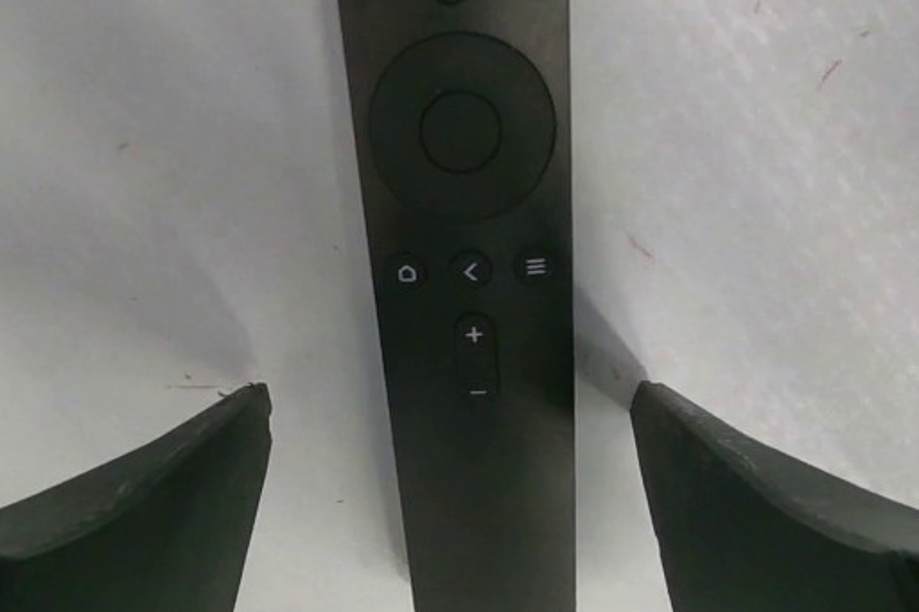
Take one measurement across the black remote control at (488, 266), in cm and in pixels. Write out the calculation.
Actual size ≈ 3.7 cm
Opposite edges: (374, 269), (572, 264)
Apparent size = √((572 − 374)² + (269 − 264)²) = 198 px
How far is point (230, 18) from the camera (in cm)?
12.8
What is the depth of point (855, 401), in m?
0.150
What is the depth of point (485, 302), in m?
0.133
